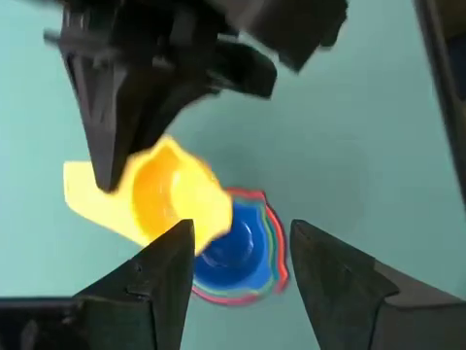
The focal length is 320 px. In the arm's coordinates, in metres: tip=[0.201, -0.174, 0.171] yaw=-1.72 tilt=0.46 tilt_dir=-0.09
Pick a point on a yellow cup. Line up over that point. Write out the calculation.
Yellow cup: pixel (168, 199)
Going straight down, the gripper lands at: (234, 222)
Offset right in the picture ≈ -0.038 m
Offset up in the picture ≈ 0.015 m
Picture right, in the arm's axes = (cos(yaw), sin(yaw)) = (cos(-1.72), sin(-1.72)) = (-0.149, -0.989)
Picture up, in the arm's axes = (-sin(yaw), cos(yaw)) = (0.989, -0.149)
Move = offset right × picture right + offset up × picture up = -0.038 × (-0.149, -0.989) + 0.015 × (0.989, -0.149) = (0.020, 0.035) m
Goal = tip + move = (0.201, -0.174) + (0.020, 0.035) = (0.221, -0.139) m
Distance to move = √(0.020² + 0.035²) = 0.040 m
Lined up to begin with (within 0.02 m)? 0.040 ≥ 0.02, so no
